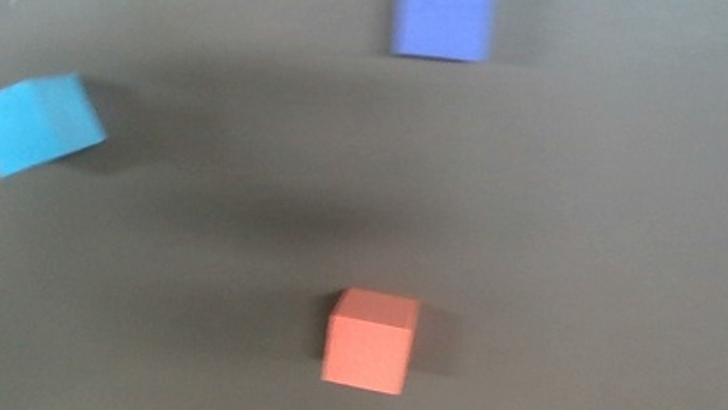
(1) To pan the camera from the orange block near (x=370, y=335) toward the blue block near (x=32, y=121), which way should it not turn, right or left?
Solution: right
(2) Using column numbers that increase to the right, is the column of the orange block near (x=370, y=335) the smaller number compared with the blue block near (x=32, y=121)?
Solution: no
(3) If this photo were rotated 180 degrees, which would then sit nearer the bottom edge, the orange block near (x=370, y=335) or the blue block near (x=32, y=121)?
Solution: the blue block
